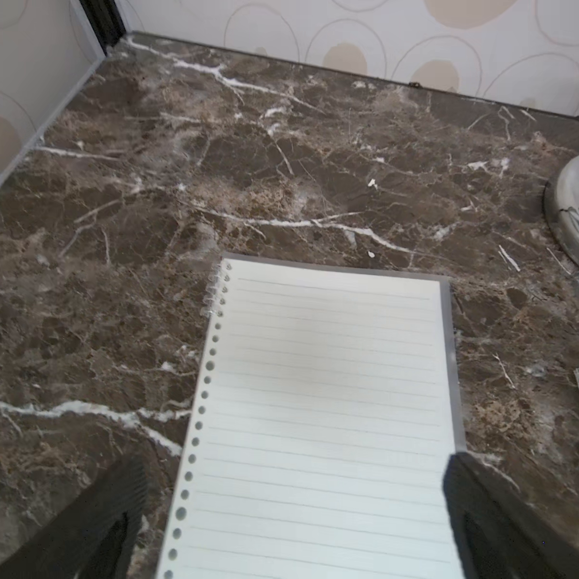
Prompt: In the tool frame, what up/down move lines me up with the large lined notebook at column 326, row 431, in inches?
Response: Down by 3.7 inches.

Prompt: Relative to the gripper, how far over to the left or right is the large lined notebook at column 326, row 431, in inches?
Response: Right by 0.9 inches.

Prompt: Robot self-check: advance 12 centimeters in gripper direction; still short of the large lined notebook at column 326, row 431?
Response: No.

